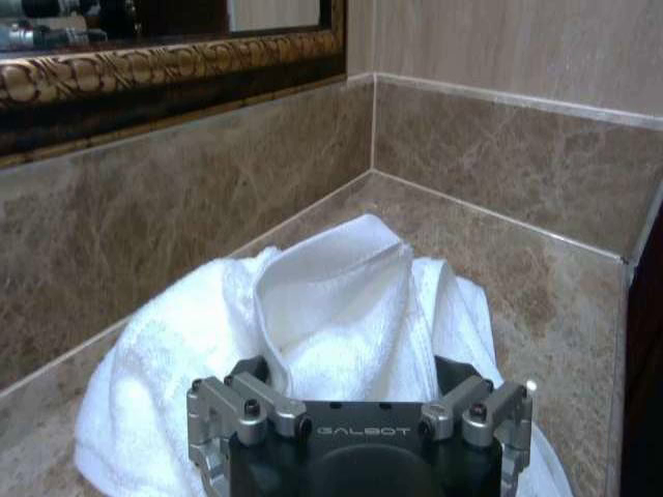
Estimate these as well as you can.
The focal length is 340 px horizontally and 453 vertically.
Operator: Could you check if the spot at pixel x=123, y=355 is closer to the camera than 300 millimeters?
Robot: yes
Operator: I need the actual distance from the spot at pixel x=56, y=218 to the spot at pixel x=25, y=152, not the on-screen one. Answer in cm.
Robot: ~4.0 centimeters
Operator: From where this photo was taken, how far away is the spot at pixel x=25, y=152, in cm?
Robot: ~23.7 centimeters
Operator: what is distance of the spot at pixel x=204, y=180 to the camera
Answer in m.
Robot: ~0.346 meters
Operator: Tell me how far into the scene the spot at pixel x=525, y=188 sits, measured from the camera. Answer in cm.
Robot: ~44.3 centimeters
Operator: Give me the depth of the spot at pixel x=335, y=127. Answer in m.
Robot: ~0.489 meters
